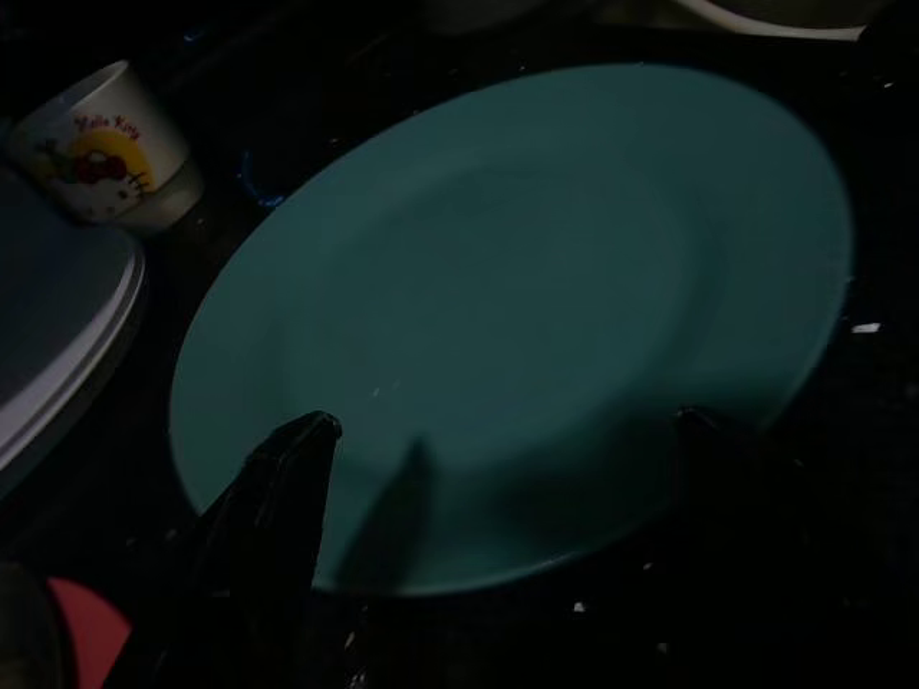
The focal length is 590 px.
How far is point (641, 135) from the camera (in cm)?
19.8
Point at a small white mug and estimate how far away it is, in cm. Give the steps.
Location: (98, 148)
Opposite edges: (57, 200), (167, 119)
Size in the image = √((167 − 57)² + (200 − 119)²) = 137 px
True size ≈ 8.1 cm
Depth = focal length × true size ÷ size in the image = 590 × 8.1 ÷ 137 = 34.9 cm
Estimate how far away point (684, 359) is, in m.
0.140
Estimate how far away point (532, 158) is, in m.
0.226
